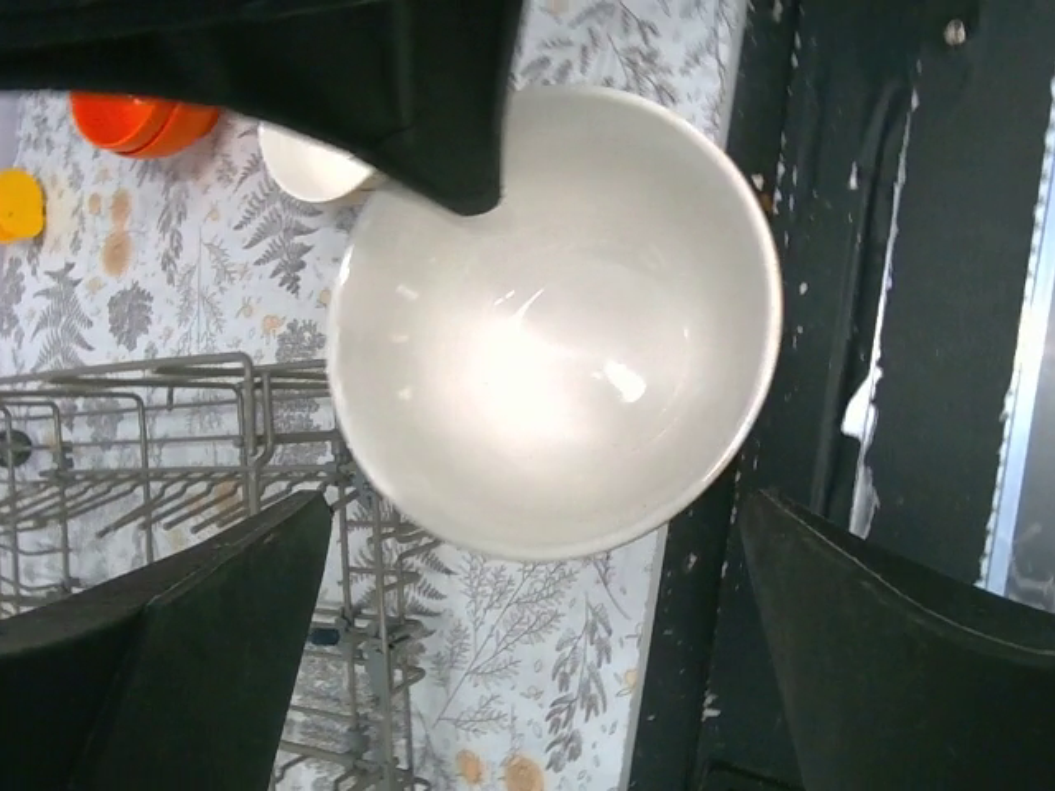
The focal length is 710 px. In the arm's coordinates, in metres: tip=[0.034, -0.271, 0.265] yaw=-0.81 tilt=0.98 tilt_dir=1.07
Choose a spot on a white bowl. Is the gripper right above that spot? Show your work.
White bowl: pixel (554, 328)
Spot straight below the gripper: (601, 481)
Gap right in the picture ≈ -0.027 m
Gap up in the picture ≈ 0.045 m
Picture right, in the arm's axes = (cos(yaw), sin(yaw)) = (cos(-0.81), sin(-0.81)) = (0.689, -0.724)
Picture up, in the arm's axes = (-sin(yaw), cos(yaw)) = (0.724, 0.689)
Move = gap right * picture right + gap up * picture up = -0.027 * (0.689, -0.724) + 0.045 * (0.724, 0.689) = (0.014, 0.051) m
New position = tip + move = (0.034, -0.271) + (0.014, 0.051) = (0.048, -0.220) m
Distance to move = sqrt(0.014^2 + 0.051^2) = 0.053 m
Lined up (within 0.02 m)? 0.053 >= 0.02, so no
